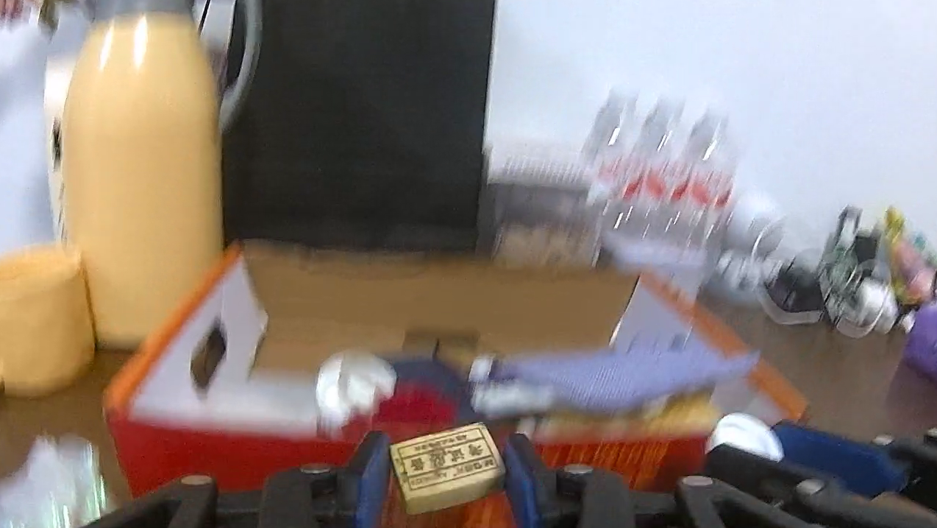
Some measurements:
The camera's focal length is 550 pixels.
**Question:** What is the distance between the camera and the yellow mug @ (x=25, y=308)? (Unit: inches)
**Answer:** Depth: 11in.

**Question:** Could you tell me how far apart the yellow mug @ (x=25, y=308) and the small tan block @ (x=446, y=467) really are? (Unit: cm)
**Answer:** I get 32cm.

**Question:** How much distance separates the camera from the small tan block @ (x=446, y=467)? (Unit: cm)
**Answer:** 13cm from the camera.

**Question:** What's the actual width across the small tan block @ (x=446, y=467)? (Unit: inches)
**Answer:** I'd estimate 1in.

